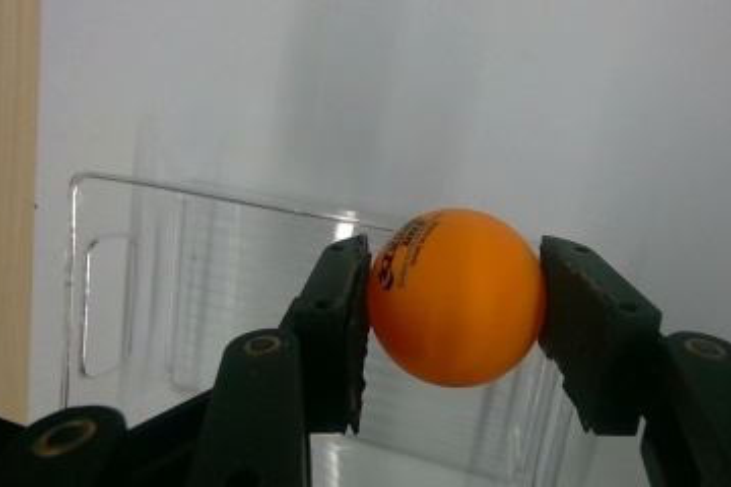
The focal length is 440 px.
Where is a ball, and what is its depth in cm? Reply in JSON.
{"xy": [455, 297], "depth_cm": 7.5}
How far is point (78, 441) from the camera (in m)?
0.051
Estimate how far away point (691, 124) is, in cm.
23.0
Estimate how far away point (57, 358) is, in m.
0.348
